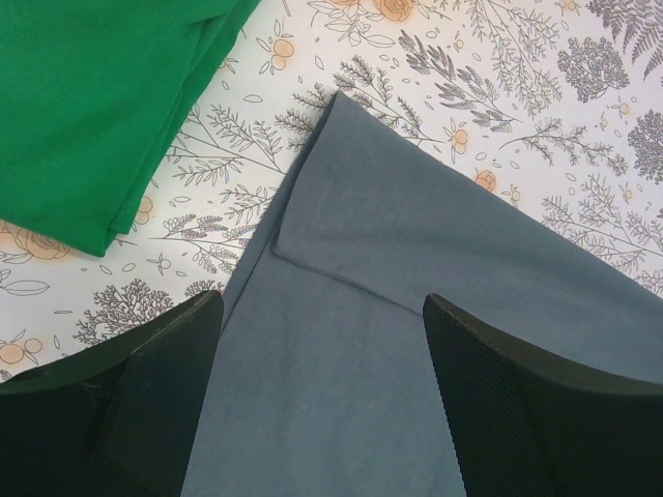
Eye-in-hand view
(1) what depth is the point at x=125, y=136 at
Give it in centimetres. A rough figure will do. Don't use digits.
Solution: twenty-one centimetres
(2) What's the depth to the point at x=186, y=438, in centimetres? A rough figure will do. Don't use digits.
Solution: eleven centimetres
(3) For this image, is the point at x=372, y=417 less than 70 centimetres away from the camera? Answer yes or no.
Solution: yes
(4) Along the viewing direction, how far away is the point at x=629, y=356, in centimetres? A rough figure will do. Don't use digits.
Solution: thirty-four centimetres
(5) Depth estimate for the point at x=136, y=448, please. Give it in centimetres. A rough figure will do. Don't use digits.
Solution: eight centimetres
